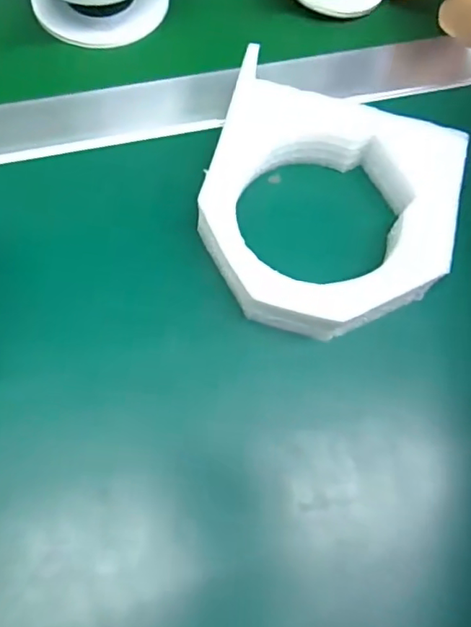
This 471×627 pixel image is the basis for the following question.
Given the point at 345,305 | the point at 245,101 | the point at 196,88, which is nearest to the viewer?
the point at 345,305

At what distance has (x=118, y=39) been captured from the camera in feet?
1.142

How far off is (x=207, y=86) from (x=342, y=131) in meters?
0.098

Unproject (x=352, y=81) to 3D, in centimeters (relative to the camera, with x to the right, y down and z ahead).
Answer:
(7.9, -15.7, 37.8)

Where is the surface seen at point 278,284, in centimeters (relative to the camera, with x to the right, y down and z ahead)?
(1.9, -1.3, 25.8)

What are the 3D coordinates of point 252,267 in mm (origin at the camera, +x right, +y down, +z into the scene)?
(8, -21, 259)

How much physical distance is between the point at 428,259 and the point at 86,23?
25.2 centimetres

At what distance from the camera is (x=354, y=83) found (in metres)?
0.379

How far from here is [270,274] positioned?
259mm

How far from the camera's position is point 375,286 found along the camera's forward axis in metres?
0.260

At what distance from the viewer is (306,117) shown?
295 mm

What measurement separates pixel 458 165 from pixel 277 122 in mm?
94

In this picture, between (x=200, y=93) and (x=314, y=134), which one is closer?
(x=314, y=134)

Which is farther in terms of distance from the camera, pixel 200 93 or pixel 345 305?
pixel 200 93

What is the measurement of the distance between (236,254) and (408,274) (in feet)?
0.262

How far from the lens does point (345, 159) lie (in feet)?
1.012

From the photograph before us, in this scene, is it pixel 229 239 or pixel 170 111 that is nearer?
pixel 229 239

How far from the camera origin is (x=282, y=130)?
0.292 metres

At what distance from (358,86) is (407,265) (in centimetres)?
17.5

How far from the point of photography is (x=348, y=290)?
25.9cm

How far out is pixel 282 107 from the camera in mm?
294

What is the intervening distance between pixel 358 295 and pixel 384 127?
0.098 m

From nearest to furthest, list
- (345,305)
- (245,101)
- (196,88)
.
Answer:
1. (345,305)
2. (245,101)
3. (196,88)
